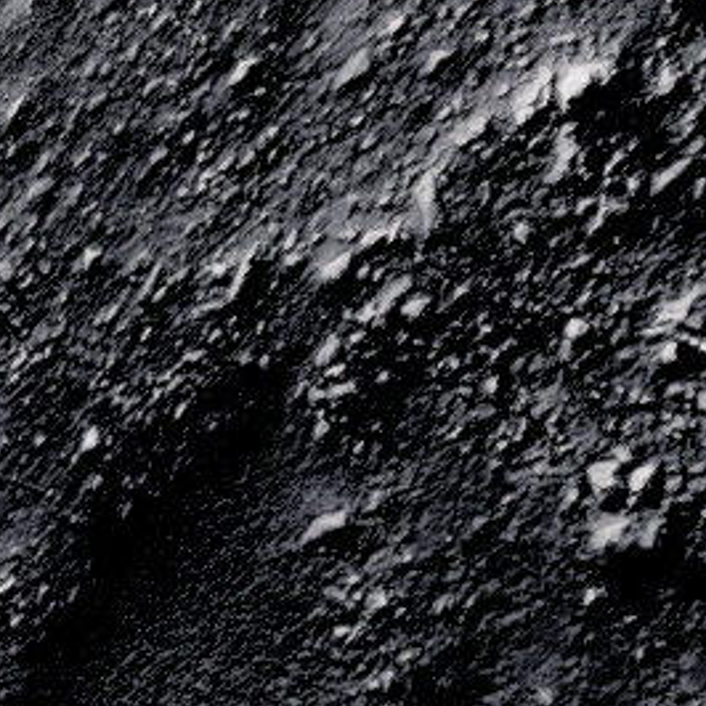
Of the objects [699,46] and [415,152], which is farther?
[415,152]

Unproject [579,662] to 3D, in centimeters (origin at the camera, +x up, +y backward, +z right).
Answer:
(-40, -120, 29)

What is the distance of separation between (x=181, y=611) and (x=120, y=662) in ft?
0.59

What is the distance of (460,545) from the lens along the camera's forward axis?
1348 mm

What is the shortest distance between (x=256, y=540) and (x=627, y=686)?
67cm

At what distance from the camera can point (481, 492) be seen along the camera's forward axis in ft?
4.44

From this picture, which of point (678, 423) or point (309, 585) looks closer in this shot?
point (678, 423)

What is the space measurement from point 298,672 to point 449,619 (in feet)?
0.96

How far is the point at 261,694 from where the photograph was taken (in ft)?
4.82

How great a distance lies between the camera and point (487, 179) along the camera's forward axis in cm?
152

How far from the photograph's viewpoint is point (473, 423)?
1.40 m

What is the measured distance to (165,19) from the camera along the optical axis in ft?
7.60

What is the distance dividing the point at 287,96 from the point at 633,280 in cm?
95

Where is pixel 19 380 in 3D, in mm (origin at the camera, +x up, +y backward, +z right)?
(-71, -2172, -886)

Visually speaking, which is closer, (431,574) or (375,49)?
(431,574)

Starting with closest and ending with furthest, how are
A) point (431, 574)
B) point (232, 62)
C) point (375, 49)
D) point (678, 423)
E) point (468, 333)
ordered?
point (678, 423) < point (431, 574) < point (468, 333) < point (375, 49) < point (232, 62)

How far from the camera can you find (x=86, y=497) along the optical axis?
1.88 metres

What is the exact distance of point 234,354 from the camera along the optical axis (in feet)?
5.74

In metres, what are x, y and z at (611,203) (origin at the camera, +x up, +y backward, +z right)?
(0.24, -1.37, 0.40)

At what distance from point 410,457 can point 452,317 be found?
0.25 metres

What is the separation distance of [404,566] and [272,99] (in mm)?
1108

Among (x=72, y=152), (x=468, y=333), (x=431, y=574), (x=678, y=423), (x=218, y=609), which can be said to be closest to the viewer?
(x=678, y=423)

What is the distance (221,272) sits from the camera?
1.85 metres
